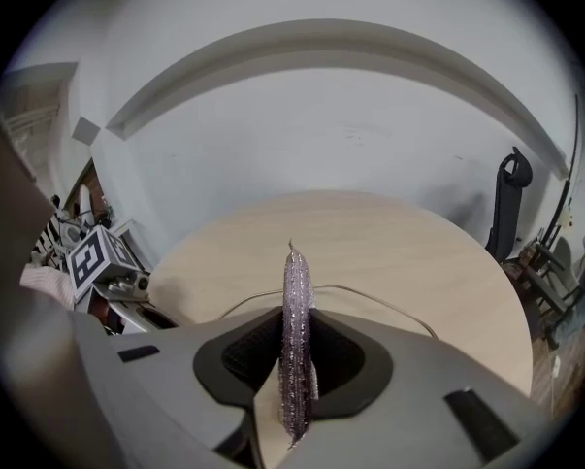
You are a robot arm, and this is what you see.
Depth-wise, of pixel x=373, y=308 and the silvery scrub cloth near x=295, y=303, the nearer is the silvery scrub cloth near x=295, y=303.
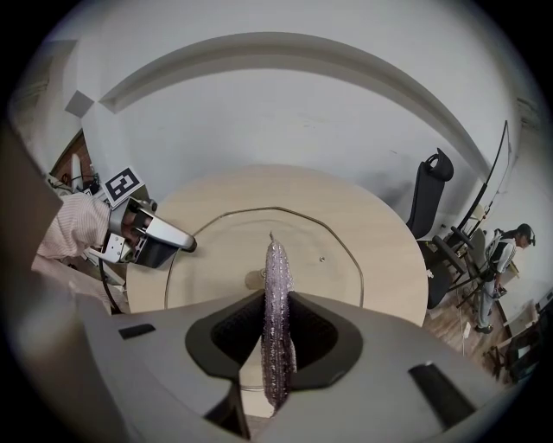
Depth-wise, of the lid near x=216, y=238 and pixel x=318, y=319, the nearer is pixel x=318, y=319.
